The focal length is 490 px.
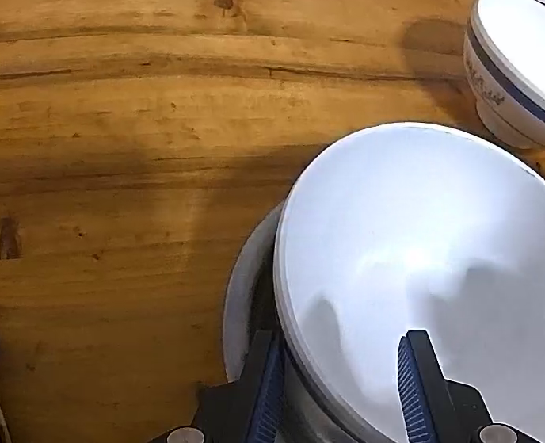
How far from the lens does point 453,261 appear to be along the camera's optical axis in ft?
0.564

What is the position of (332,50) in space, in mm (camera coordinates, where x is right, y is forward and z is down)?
(34, 275, -101)

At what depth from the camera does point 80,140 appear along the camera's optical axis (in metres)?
0.205

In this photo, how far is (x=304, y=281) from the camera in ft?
0.422

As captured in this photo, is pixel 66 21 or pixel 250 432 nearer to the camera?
pixel 250 432

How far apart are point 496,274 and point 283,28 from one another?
0.626ft

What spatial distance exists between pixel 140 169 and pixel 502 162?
0.146 meters

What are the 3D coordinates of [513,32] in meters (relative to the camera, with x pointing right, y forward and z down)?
(0.145, 0.256, -0.118)

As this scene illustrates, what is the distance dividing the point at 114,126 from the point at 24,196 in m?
0.053

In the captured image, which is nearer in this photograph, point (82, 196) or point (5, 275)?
point (5, 275)

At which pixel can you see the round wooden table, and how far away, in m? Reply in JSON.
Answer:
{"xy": [24, 69], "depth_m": 0.220}

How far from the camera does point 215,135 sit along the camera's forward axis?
22.2 centimetres

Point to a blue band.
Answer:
[529, 106]

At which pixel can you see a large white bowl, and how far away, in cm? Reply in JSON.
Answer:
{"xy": [421, 261], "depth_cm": 17.1}

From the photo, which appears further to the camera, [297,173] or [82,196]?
[297,173]

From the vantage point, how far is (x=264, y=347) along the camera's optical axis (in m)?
0.111

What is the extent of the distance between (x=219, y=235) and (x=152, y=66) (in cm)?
10.3

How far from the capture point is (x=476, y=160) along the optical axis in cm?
16.0

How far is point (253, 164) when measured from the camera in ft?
0.714

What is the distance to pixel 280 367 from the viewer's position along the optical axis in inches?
4.54
